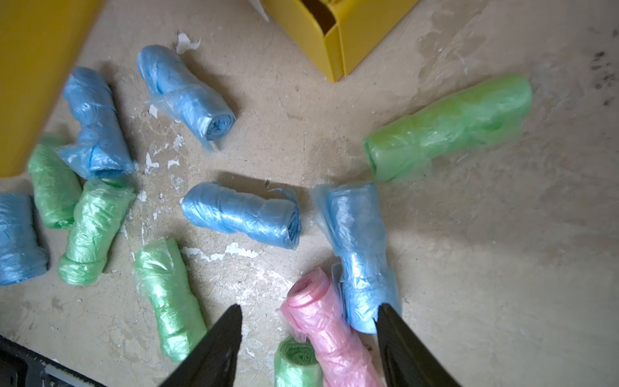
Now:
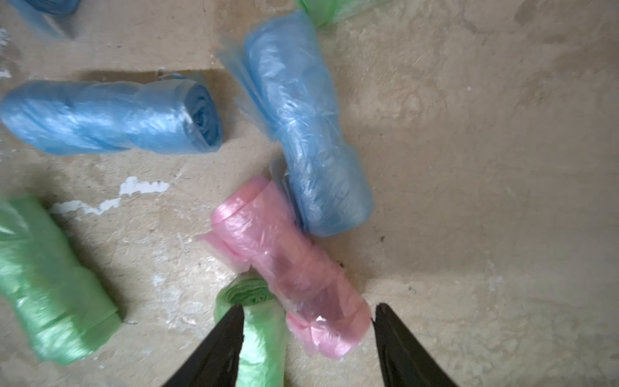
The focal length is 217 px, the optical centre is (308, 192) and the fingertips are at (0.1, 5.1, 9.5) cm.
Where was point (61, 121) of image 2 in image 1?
[214, 218]
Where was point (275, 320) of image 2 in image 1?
[315, 379]
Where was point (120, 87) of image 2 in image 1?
[250, 203]
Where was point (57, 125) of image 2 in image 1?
[211, 219]
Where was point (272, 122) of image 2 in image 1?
[339, 247]
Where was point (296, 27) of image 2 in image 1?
[365, 197]
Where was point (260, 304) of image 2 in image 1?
[307, 366]
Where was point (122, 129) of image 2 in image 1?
[245, 229]
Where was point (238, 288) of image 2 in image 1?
[291, 344]
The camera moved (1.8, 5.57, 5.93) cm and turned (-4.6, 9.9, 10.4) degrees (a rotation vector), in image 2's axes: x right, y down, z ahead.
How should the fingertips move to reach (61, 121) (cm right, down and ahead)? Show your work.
In image 1: (214, 218)
Lens distortion: small
Corrected for the turn = (214, 218) rotated by (4.6, -9.9, -10.4) degrees = (172, 224)
Parallax in x = 172 - 61 = 111 px
Pixels from centre = 172 - 308 = -136 px
Depth = (focal length * move right - pixels from centre * move ahead) / parallax = (217 * 1.8 - (-136) * 5.93) / 111 = (390.6 - (-806.48)) / 111 = 1197.08 / 111 = 10.8 cm
Right of the camera ~ -12.3 cm
Down from the camera ~ -3.3 cm
Offset = (right, down, depth) - fingertips = (-12.3, -3.3, 10.8) - (0.1, 5.1, 9.5) = (-12.4, -8.4, 1.3) cm
Is that point where the fingertips would close? no
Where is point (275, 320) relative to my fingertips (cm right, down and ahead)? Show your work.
In image 1: (315, 379)
Lens distortion: small
Corrected for the turn = (315, 379) rotated by (4.6, -9.9, -10.4) degrees = (308, 349)
Parallax in x = 308 - 275 = 33 px
Pixels from centre = 308 - 308 = 0 px
Depth = (focal length * move right - pixels from centre * move ahead) / parallax = (217 * 1.8 - 0 * 5.93) / 33 = (390.6 - 0) / 33 = 390.6 / 33 = 11.8 cm
Right of the camera ~ -1.8 cm
Down from the camera ~ 6.5 cm
Offset = (right, down, depth) - fingertips = (-1.8, 6.5, 11.8) - (0.1, 5.1, 9.5) = (-1.9, 1.4, 2.3) cm
Is that point where the fingertips would close? no
